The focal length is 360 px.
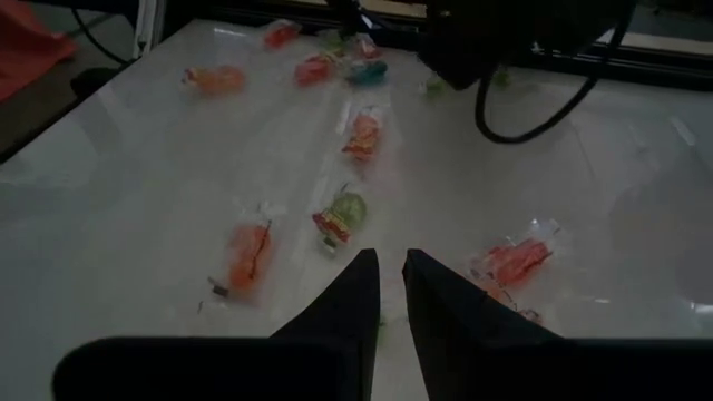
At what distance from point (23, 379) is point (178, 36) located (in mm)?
391

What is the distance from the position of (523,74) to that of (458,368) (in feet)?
1.480

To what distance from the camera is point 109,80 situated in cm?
35.4

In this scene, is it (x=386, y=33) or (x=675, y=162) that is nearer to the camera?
(x=675, y=162)

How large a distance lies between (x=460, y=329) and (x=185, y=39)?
480 millimetres

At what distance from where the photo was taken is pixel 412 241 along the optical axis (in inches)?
9.71

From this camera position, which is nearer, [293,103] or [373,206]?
[373,206]

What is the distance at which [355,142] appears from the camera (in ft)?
1.004

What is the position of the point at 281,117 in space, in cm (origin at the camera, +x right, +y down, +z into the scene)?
(-7.3, -7.8, 33.5)

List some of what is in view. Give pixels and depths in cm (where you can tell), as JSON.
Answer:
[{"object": "green candy", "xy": [347, 209], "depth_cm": 24.8}, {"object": "black cable", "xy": [519, 139]}]

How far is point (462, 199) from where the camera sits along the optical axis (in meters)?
0.278

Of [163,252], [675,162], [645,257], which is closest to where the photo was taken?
[163,252]

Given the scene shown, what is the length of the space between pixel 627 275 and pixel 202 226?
0.287 meters

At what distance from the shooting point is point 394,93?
38.1 centimetres

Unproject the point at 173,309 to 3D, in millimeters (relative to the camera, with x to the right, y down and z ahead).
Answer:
(-104, 60, 201)

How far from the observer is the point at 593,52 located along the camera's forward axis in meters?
0.452

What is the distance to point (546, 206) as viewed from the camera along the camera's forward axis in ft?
0.917

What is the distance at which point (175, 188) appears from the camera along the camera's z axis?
263mm
